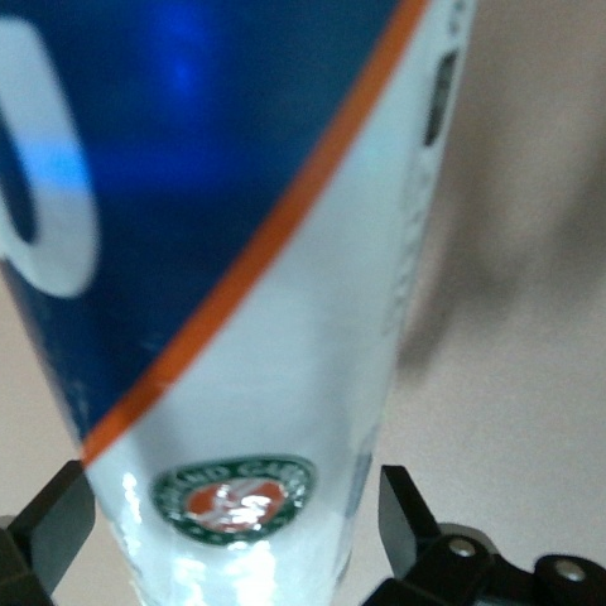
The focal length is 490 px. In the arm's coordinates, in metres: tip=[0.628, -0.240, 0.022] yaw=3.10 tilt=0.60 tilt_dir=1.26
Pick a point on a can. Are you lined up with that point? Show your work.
Can: at (201, 177)
Where the gripper would land if it went straight down: (254, 422)
Gap right in the picture ≈ 0.014 m (measured in the arm's xy plane; from this camera angle, the point appears left of the landing spot)
Gap up in the picture ≈ 0.131 m
Picture right, in the arm's axes = (cos(yaw), sin(yaw)) = (cos(3.10), sin(3.10)) = (-0.999, 0.042)
Picture up, in the arm's axes = (-sin(yaw), cos(yaw)) = (-0.042, -0.999)
Move = gap right × picture right + gap up × picture up = 0.014 × (-0.999, 0.042) + 0.131 × (-0.042, -0.999) = (-0.019, -0.130) m
New position = tip + move = (0.628, -0.240) + (-0.019, -0.130) = (0.609, -0.370) m
Length of the move = √((-0.019)² + (-0.130)²) = 0.131 m
Lined up (within 0.02 m)? 0.131 ≥ 0.02, so no
